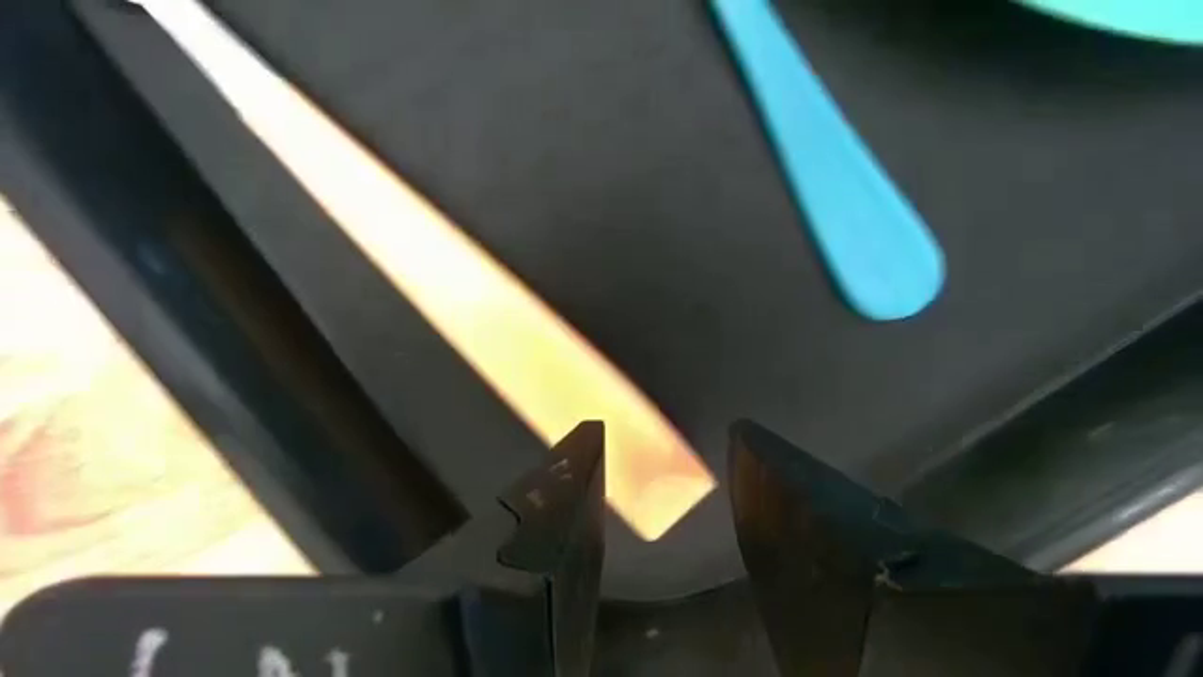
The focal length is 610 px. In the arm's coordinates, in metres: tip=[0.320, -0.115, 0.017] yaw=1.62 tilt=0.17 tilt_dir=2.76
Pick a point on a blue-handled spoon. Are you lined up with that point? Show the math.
Blue-handled spoon: pixel (878, 245)
Where the gripper would land: (644, 409)
Gap right in the image ≈ 0.050 m
Gap up in the image ≈ 0.036 m
Image right, in the arm's axes = (cos(yaw), sin(yaw)) = (cos(1.62), sin(1.62)) = (-0.049, 0.999)
Image up, in the arm's axes = (-sin(yaw), cos(yaw)) = (-0.999, -0.049)
Move = gap right × image right + gap up × image up = 0.050 × (-0.049, 0.999) + 0.036 × (-0.999, -0.049) = (-0.038, 0.048) m
Target = tip + move = (0.320, -0.115) + (-0.038, 0.048) = (0.282, -0.067) m
Length of the move = √((-0.038)² + 0.048²) = 0.061 m
Lined up (within 0.02 m)? 0.061 ≥ 0.02, so no
